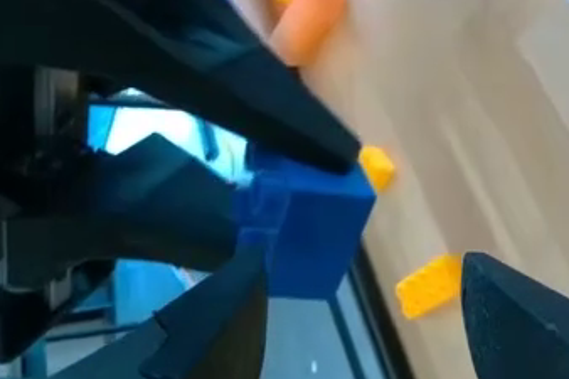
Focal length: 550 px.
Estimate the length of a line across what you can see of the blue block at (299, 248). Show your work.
True span ≈ 3.2 cm
Opposite edges: (292, 297), (312, 167)
Span in pixels = √((312 − 292)² + (297 − 167)²) = 132 px
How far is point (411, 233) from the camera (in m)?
0.50
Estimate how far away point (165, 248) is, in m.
0.15
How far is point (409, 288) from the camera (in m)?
0.47
